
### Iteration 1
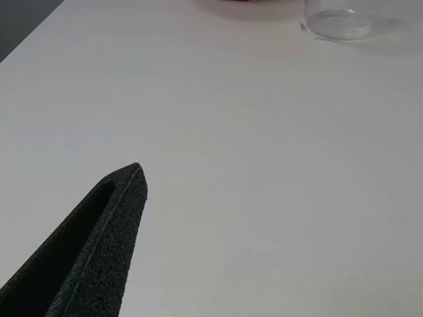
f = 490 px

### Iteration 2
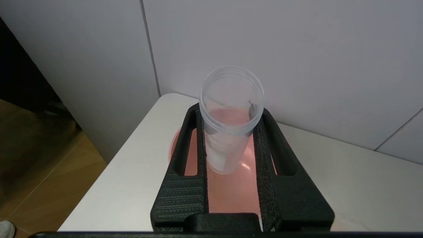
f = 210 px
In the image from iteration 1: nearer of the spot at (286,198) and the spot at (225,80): spot at (286,198)
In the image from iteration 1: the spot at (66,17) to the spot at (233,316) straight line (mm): 379
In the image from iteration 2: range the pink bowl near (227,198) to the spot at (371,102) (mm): 239
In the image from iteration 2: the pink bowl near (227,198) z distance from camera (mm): 291
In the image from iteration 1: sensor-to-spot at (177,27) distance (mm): 489
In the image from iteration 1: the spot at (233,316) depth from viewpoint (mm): 243
